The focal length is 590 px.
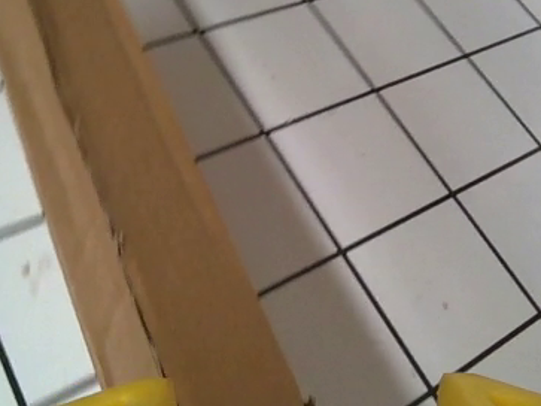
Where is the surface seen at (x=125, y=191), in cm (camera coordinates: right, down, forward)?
(-5.1, -0.4, 21.1)

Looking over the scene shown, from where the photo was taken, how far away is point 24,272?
334 millimetres

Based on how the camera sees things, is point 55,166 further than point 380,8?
No

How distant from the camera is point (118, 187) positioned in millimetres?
212

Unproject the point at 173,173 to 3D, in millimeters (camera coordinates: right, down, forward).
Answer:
(-35, -11, 216)

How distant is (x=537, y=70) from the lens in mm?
497

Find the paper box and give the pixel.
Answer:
(139, 197)

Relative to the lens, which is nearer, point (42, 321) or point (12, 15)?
point (12, 15)

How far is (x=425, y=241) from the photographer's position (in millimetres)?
395

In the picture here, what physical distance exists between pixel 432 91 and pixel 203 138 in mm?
190

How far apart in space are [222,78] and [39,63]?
203 millimetres

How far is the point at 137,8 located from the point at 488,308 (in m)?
0.329

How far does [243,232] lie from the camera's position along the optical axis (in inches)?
14.68

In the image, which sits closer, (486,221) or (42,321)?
(42,321)

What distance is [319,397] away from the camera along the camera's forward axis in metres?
0.334

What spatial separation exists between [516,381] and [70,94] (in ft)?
1.003

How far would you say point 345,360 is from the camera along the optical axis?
0.347 metres

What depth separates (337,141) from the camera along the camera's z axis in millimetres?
420
